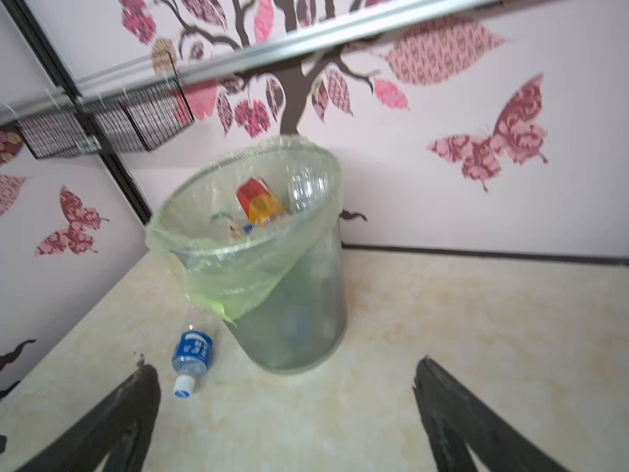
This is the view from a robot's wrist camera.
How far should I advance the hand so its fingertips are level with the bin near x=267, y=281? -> 17.2 cm
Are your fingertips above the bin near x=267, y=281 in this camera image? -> no
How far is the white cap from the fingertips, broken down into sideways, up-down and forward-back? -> left by 16.0 cm, down by 31.9 cm and forward by 21.6 cm
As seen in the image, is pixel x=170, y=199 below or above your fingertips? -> above
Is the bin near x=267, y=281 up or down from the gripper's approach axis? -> down
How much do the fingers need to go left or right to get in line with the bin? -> left by 1.8 cm
